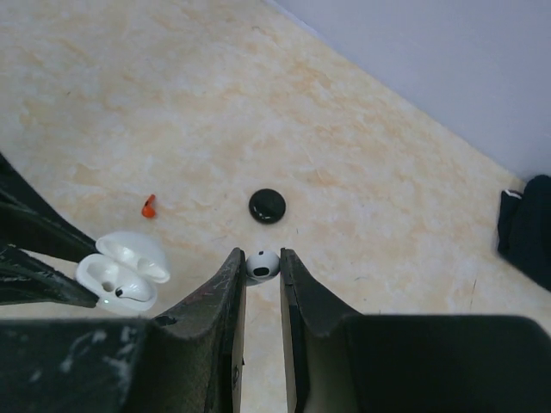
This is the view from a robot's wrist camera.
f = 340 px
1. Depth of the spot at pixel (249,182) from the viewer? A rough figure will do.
47 cm.
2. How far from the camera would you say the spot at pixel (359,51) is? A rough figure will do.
60 cm.
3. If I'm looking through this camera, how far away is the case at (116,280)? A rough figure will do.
19 cm.
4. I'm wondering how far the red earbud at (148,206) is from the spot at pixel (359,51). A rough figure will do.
45 cm.
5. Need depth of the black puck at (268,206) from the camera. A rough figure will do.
44 cm.
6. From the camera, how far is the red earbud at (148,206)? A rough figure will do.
41 cm.
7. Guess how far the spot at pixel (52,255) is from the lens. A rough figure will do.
21 cm.
